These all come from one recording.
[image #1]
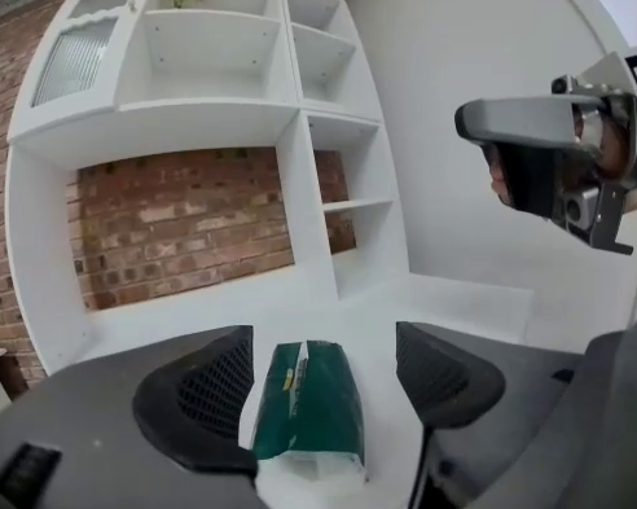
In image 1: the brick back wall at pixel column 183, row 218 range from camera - 0.566m
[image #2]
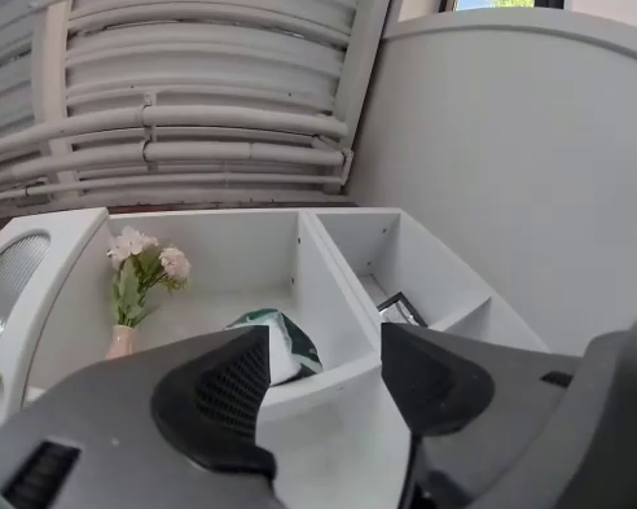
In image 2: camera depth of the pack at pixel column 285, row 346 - 0.189m
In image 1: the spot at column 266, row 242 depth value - 0.710m
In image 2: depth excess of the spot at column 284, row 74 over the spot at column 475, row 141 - 0.394m
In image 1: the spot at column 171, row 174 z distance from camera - 0.526m
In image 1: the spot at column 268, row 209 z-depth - 0.701m
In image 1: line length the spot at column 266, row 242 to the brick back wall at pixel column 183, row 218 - 0.299m
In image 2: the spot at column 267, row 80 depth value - 0.898m
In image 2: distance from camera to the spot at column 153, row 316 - 0.372m
